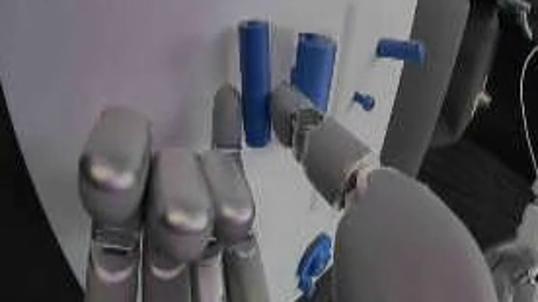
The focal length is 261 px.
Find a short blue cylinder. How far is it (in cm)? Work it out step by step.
Position in the image: (314, 65)
Endpoints: (293, 68), (333, 74)
Apparent span = sqrt((333 - 293)^2 + (74 - 68)^2) = 40 px
True span: about 2.4 cm
Distance = focal length * true span / apparent span = 261 * 2.4 / 40 = 15.7 cm
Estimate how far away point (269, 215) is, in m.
0.233
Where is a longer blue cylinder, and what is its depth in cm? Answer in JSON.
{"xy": [258, 82], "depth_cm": 12.6}
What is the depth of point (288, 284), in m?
0.323
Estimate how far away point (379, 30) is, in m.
0.232
